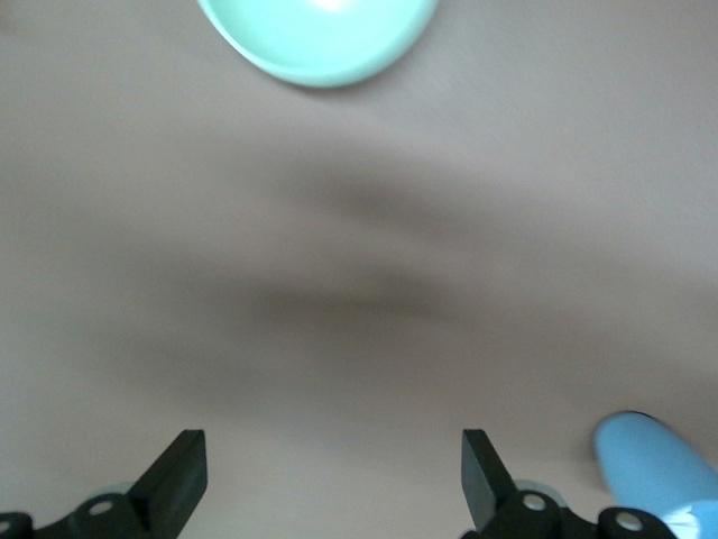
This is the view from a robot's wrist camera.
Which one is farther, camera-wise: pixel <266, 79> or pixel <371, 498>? pixel <371, 498>
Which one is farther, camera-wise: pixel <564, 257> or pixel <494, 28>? pixel <564, 257>
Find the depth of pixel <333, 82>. 0.244 m
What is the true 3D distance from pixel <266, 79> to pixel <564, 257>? 0.249 m
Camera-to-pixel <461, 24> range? 0.273 m
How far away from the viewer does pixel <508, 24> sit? 0.272 m
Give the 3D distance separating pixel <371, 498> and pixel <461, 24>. 0.406 m
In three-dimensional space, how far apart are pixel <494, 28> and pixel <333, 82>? 0.114 m
